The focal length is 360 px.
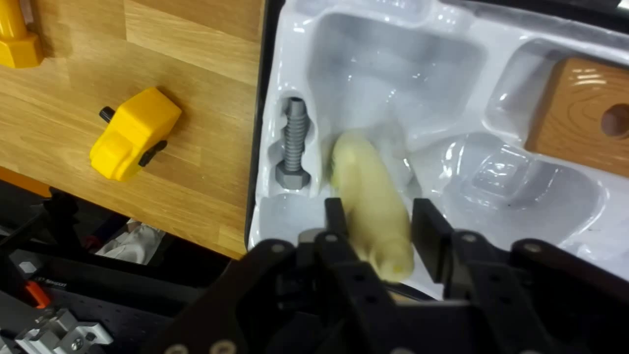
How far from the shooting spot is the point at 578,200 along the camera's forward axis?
18.1 cm

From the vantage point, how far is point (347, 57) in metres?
0.170

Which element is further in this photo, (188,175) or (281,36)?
(188,175)

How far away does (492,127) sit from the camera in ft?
0.523

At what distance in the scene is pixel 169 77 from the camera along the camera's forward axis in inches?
9.44

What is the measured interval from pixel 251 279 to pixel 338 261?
1.05 inches

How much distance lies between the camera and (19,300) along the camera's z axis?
421mm

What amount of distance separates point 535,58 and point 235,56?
15.8 cm

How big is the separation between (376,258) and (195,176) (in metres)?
0.188

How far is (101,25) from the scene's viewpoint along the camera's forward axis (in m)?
0.232

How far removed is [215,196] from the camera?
287 mm

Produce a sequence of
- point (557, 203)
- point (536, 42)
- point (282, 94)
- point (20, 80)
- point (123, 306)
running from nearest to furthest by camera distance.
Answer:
point (536, 42)
point (282, 94)
point (557, 203)
point (20, 80)
point (123, 306)

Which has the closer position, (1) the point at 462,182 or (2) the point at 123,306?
(1) the point at 462,182

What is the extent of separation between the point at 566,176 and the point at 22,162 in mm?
419

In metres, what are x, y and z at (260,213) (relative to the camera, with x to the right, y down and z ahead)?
(-0.032, 0.020, 0.208)

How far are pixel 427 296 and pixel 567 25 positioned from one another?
15.4 centimetres

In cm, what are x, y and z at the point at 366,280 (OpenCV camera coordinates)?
(1.4, 2.7, 9.6)

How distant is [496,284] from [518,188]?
0.131m

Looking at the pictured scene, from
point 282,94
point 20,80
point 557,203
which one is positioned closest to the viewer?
point 282,94

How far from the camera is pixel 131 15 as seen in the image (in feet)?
0.734

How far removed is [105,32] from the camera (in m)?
0.233

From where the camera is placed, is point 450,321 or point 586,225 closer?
point 450,321

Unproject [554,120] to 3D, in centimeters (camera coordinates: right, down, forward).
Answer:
(9.7, -2.4, 14.6)
